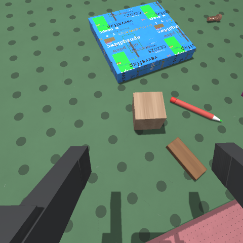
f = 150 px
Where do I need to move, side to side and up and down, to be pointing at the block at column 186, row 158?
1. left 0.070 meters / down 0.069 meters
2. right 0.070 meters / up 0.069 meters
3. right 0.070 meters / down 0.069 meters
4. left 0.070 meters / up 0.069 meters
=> 3. right 0.070 meters / down 0.069 meters
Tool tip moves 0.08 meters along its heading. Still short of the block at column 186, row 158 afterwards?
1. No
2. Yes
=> 2. Yes
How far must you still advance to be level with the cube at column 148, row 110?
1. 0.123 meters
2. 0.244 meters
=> 1. 0.123 meters
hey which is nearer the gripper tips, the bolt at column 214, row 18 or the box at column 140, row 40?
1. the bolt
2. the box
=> 2. the box
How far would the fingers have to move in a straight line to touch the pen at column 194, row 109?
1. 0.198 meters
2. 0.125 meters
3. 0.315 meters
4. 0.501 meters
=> 1. 0.198 meters
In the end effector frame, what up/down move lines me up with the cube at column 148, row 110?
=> up 0.005 meters
